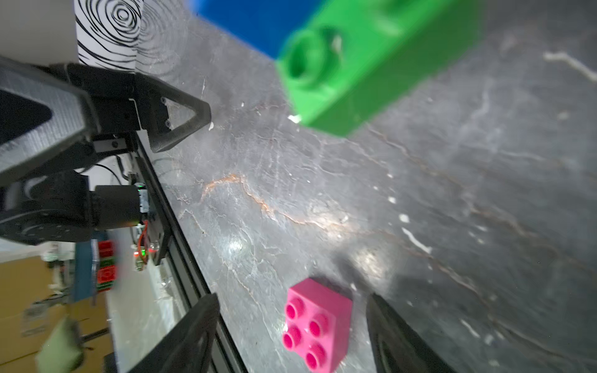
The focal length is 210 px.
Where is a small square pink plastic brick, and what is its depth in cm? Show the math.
Position in the image: (318, 310)
Opposite edges: (286, 323), (349, 329)
Apparent size = sqrt((349 - 286)**2 + (329 - 323)**2) = 63 px
Real size ~ 3.5 cm
Depth = focal length * real size / apparent size = 210 * 3.5 / 63 = 11.7 cm
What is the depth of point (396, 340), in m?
0.070
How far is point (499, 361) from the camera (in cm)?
7.7
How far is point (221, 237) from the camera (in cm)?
20.6
